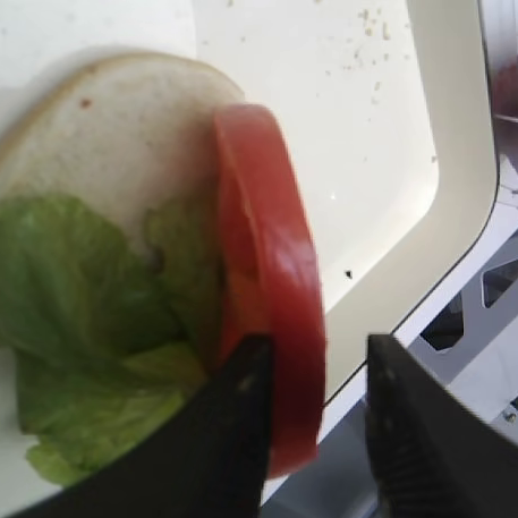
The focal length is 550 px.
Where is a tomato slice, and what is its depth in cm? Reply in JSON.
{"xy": [272, 271], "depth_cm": 10.9}
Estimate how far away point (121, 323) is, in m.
0.140
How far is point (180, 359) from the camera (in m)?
0.137
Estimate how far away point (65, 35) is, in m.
0.129
